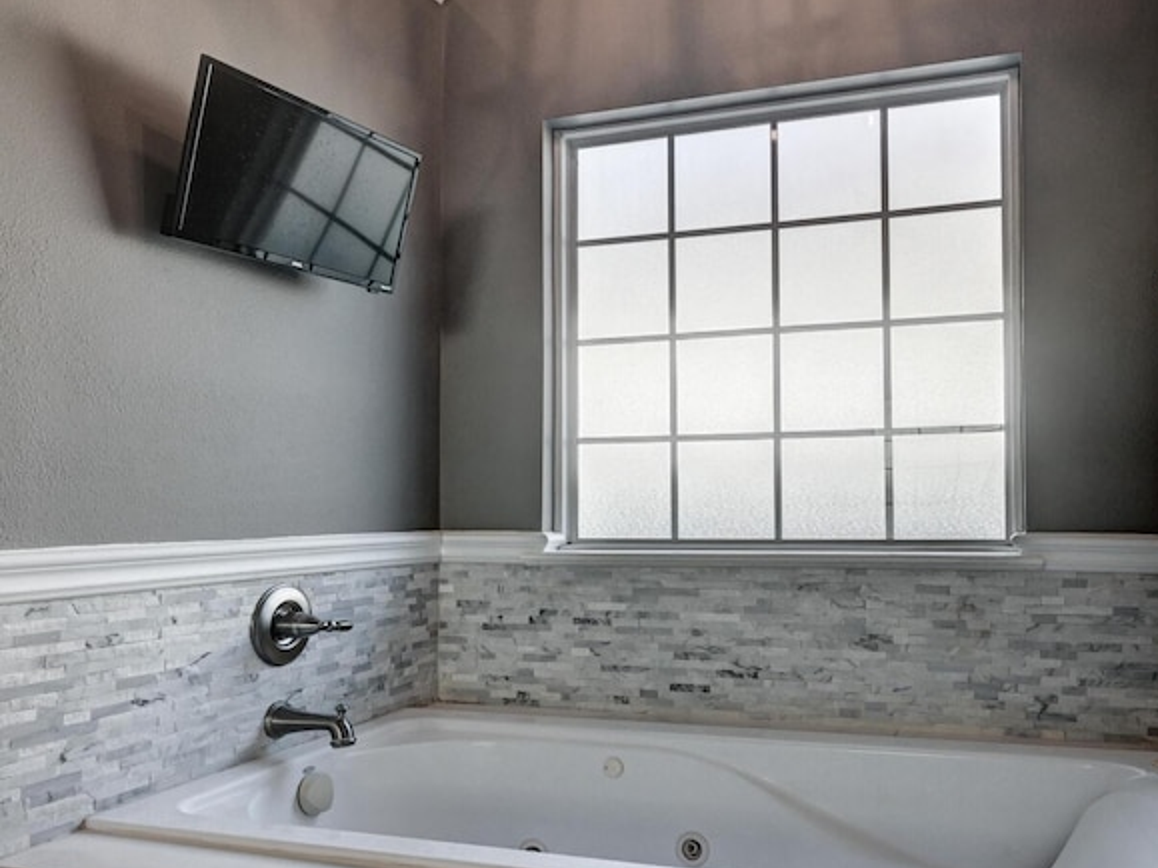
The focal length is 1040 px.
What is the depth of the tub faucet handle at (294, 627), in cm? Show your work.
Endpoints: (266, 666), (349, 621)
Real size ≈ 20.7 cm
Size in the image = √((349 - 266)² + (666 - 621)²) = 94 px
Distance = focal length · real size / size in the image = 1040 · 20.7 / 94 = 229.0 cm
